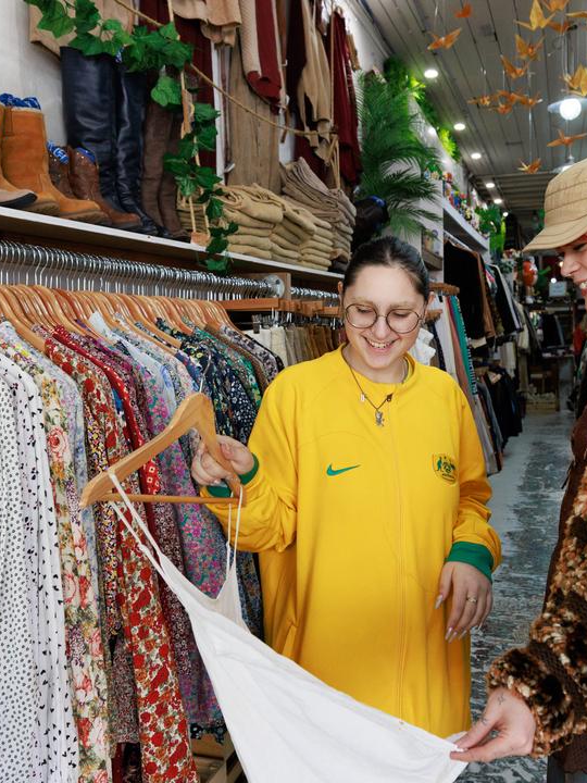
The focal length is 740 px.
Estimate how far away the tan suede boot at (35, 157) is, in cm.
202.9
